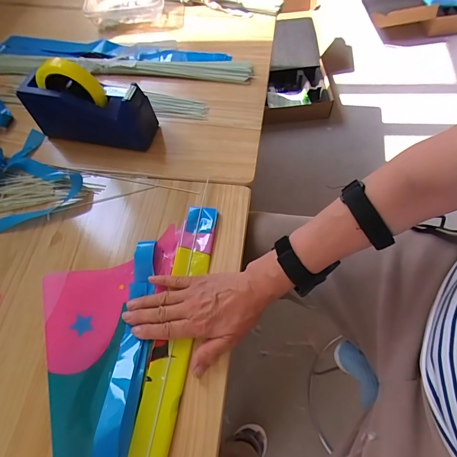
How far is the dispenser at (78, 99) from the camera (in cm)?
53.4
